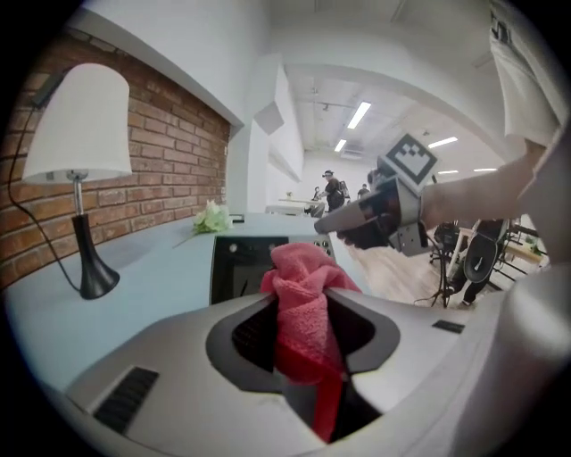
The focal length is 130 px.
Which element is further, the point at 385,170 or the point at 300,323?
the point at 385,170

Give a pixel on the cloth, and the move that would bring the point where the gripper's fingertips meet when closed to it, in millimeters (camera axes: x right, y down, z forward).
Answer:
(306, 298), offset (2, -2, -22)

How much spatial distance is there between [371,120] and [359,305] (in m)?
4.29

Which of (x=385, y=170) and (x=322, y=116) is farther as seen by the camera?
(x=322, y=116)

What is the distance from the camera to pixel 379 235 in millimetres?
183

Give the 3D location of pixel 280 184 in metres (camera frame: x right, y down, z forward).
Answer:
(-0.240, -0.870, 2.754)

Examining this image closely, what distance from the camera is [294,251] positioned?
0.11 metres

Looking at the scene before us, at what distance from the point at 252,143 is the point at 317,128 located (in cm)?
365.4

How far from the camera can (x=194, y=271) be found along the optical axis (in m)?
0.23

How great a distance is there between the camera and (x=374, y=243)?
0.632 ft

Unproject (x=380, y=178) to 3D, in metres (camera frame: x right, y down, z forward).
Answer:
(0.112, -0.060, 0.148)

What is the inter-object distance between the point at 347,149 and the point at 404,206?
5.43m

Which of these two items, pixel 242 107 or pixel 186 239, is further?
pixel 242 107

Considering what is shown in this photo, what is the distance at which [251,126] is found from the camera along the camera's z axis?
2.774 ft

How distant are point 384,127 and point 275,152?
135.04 inches

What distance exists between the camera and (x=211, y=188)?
81.0 cm

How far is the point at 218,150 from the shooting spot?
804 mm

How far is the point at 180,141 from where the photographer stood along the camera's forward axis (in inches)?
19.63
